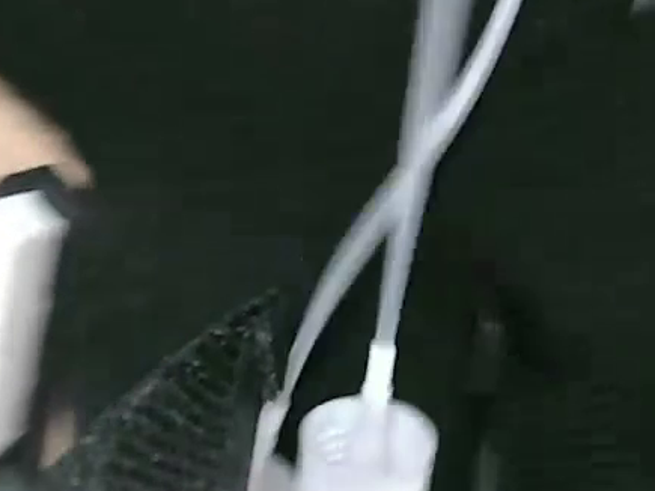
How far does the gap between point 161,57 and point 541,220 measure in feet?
0.248

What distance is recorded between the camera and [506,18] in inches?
4.48

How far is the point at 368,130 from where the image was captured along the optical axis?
124 mm

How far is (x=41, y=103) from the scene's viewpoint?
0.439 feet

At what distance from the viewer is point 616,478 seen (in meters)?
0.086

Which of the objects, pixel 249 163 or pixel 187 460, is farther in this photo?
pixel 249 163

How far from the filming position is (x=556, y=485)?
0.085 m

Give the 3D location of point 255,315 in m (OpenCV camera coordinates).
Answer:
(-0.013, 0.013, 0.124)

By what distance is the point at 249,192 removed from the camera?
0.131 metres

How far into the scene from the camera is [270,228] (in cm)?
13.1

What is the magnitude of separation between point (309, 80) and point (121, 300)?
2.36 inches

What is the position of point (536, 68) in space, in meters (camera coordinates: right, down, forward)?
(0.035, -0.030, 0.114)

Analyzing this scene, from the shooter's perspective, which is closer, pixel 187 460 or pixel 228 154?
pixel 187 460

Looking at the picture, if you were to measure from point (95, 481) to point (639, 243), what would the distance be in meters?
0.093

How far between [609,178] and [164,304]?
3.47 inches

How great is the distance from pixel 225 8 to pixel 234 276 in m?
0.050

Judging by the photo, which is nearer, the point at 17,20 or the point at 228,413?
the point at 228,413

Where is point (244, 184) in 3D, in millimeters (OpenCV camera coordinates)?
(-16, -12, 131)

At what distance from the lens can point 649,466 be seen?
0.089 meters

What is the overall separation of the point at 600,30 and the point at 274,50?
0.183ft

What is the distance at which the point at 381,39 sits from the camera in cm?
11.9
